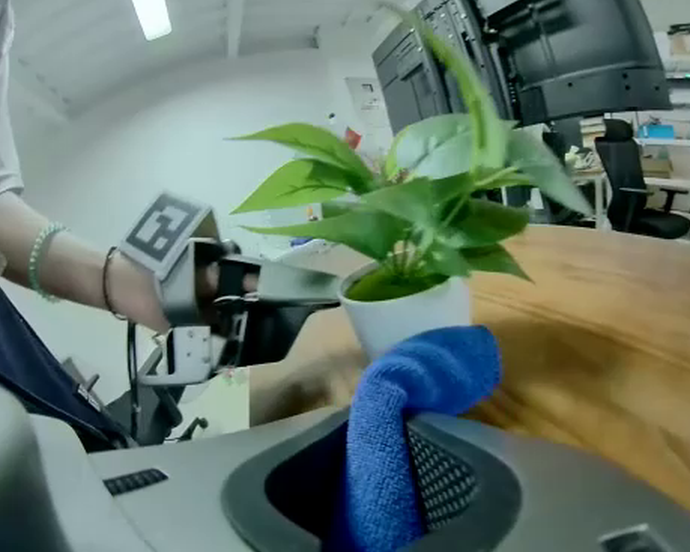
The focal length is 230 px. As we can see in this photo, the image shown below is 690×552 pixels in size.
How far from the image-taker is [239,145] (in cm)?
183.7

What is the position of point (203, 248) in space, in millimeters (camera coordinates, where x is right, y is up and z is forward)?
(-103, 21, 157)

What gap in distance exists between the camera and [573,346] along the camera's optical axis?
0.381 ft

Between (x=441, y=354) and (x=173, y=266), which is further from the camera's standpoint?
(x=173, y=266)

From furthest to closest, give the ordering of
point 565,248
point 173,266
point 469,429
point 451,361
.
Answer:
point 565,248
point 173,266
point 451,361
point 469,429

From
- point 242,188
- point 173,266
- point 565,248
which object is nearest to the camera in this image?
point 173,266

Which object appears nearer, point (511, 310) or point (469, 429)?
point (469, 429)

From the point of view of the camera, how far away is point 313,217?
1.163 metres

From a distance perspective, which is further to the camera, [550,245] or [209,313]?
[550,245]

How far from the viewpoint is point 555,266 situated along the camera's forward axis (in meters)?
0.221

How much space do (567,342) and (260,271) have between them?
248mm

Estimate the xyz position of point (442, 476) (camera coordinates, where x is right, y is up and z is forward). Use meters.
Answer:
(0.031, -0.067, 0.054)

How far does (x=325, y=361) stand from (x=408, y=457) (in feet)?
0.542

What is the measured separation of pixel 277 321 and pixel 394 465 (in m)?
0.164

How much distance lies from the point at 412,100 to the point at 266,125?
1518 mm

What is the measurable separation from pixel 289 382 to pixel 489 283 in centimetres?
26.0

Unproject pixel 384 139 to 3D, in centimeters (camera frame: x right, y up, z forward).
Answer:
(36.6, 142.1, 215.9)

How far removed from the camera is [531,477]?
33 millimetres

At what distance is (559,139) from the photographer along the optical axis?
1.002 m

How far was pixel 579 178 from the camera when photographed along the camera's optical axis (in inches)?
45.15

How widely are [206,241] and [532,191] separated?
1858mm

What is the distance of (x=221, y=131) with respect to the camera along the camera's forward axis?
1.773 meters

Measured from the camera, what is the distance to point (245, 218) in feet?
6.396
